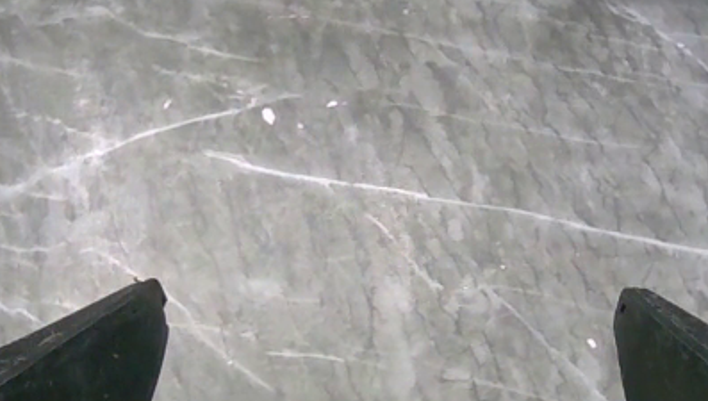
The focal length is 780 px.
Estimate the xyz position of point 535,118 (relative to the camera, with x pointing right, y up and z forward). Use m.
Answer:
(0.083, 0.037, 0.346)

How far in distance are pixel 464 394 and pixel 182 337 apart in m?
0.12

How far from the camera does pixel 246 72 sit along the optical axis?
36.1cm

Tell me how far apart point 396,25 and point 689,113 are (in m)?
0.14

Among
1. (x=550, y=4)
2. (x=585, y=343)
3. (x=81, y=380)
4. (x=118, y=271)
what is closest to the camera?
(x=81, y=380)

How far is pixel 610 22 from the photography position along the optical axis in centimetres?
35.9

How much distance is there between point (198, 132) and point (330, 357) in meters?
0.12

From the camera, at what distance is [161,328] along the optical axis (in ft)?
0.51

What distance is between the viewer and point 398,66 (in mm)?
357

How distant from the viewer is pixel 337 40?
0.36 meters

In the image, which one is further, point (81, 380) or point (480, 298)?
point (480, 298)

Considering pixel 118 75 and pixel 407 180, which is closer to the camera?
pixel 407 180

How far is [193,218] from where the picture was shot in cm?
34.0

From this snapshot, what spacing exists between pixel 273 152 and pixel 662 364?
9.84 inches

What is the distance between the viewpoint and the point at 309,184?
13.47 inches

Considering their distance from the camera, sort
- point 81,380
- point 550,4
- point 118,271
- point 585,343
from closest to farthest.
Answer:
point 81,380 < point 585,343 < point 118,271 < point 550,4

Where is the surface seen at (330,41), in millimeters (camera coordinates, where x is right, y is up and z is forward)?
(-10, 74, 363)

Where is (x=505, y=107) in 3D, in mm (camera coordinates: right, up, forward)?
(69, 42, 348)

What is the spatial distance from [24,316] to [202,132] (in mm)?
107

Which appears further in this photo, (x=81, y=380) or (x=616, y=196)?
(x=616, y=196)

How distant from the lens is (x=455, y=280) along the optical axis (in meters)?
0.32

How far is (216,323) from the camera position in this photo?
32.5 cm

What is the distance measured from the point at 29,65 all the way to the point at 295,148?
0.13 m
